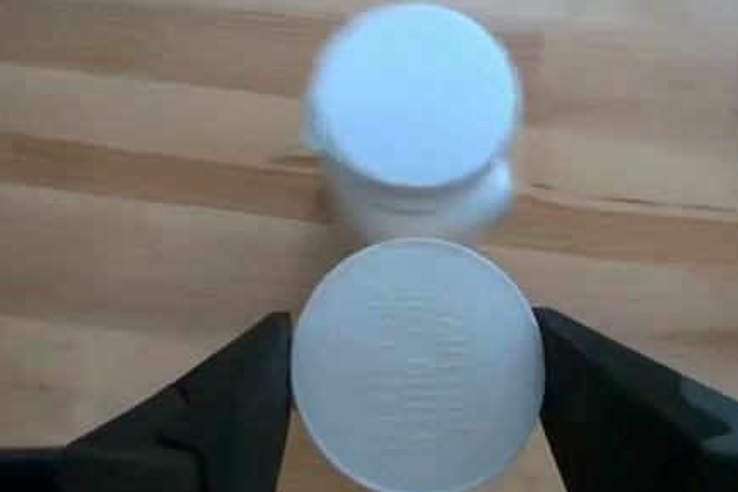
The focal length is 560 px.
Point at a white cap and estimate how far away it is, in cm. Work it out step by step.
Location: (415, 339)
Edge pixels: (292, 369), (542, 369)
Size in pixels = 542 − 292 = 250 px
Real size ≈ 4.3 cm
Depth = focal length × real size ÷ size in pixels = 560 × 4.3 ÷ 250 = 9.6 cm
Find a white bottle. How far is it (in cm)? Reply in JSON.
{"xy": [412, 99], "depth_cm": 10.4}
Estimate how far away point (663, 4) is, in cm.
20.2
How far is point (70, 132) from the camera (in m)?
0.20
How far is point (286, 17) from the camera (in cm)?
20.5
